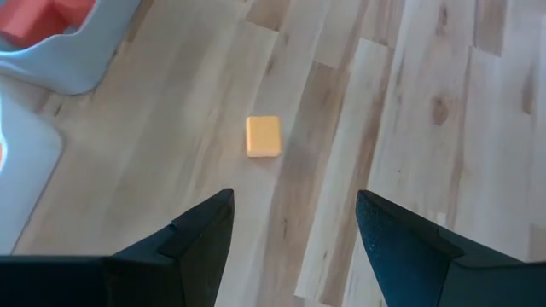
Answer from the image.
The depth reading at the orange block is 23.8 cm.
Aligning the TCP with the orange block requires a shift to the left.
